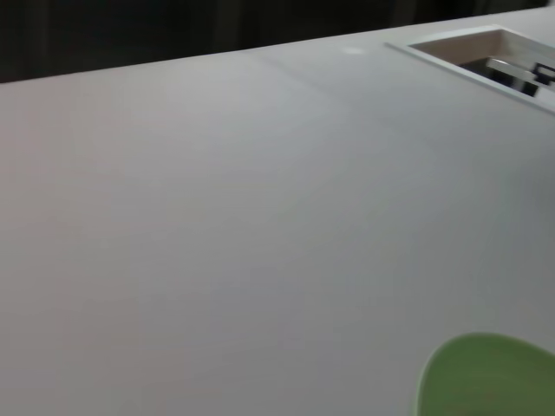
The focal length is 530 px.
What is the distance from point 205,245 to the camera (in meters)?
0.452

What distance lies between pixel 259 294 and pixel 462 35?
75.7 centimetres

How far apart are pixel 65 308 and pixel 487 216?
1.384 ft

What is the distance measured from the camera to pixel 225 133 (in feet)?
2.020

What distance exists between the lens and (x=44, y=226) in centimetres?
43.2

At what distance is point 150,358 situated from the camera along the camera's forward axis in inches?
13.81

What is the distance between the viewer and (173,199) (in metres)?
0.493

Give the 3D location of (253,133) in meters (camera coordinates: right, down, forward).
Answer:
(-0.021, -0.091, 0.625)

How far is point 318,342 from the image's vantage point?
38.8 centimetres

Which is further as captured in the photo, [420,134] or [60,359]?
[420,134]

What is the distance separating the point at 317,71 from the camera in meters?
0.821

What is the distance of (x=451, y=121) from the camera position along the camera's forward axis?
0.743m

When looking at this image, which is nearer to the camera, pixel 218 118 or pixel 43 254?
pixel 43 254

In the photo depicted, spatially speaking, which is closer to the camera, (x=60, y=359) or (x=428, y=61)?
(x=60, y=359)

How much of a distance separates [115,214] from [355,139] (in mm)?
324

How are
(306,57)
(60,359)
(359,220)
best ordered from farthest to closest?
(306,57) → (359,220) → (60,359)

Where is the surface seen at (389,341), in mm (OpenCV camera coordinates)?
(89, 99, 400)

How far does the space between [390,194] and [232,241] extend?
197 mm

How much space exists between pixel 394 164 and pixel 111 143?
31.9 cm

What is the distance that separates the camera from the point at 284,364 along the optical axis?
1.207 feet

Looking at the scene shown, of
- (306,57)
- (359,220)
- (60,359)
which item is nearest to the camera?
(60,359)

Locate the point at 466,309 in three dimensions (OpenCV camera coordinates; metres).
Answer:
(0.161, 0.082, 0.439)

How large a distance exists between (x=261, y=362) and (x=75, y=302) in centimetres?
13.8
